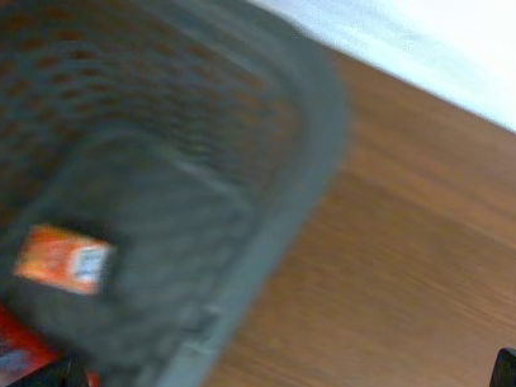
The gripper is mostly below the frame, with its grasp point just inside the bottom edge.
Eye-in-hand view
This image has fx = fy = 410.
- What's the sideways correction so the jaws line up with the snack bag located at (x=61, y=259)? No need to be exact. Reply in plain English.
- 0.23 metres to the left to line up with the snack bag located at (x=61, y=259).
- Would moving the gripper 0.16 metres in its pointing direction leave it still before the snack bag located at (x=61, y=259)? (Y/N)
- Y
